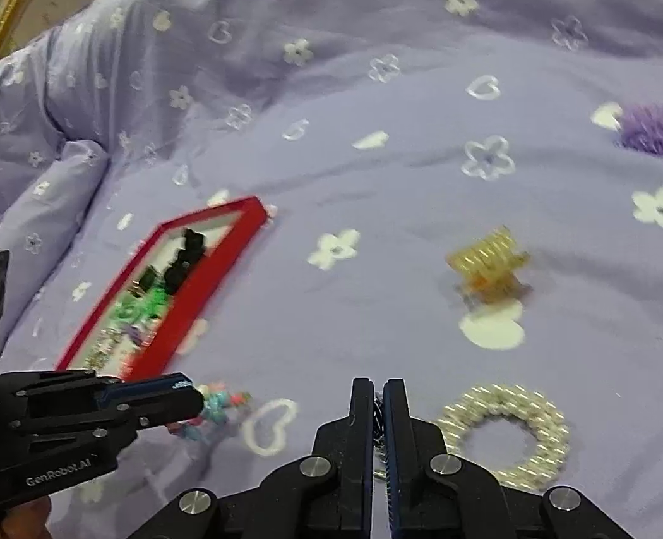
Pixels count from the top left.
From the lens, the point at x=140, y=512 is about 19.2 cm away.
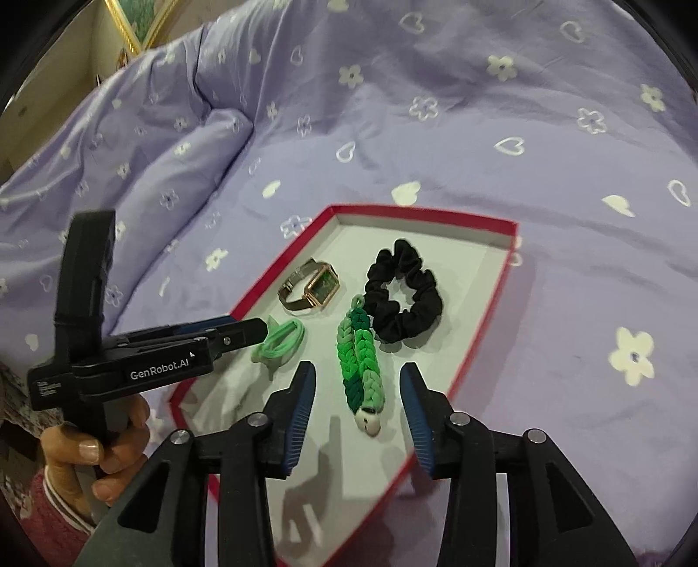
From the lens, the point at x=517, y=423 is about 12.2 cm away.
